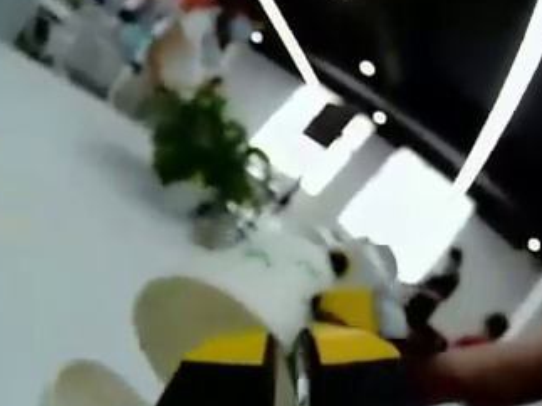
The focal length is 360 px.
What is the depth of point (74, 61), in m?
2.217
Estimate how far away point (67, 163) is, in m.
0.628
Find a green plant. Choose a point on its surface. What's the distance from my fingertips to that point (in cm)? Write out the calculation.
Where the fingertips would meet: at (274, 312), depth ≈ 12.4 cm
Green plant: at (202, 146), depth ≈ 80.0 cm
Ahead = object depth - fingertip depth = 80.0 - 12.4 = 67.6 cm
Right of the fingertips ≈ -17.9 cm
Down from the fingertips ≈ -11.4 cm
Distance = √(ahead² + right² + down²) = √(67.6² + (-17.9)² + (-11.4)²) = 70.9 cm
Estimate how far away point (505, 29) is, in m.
2.202
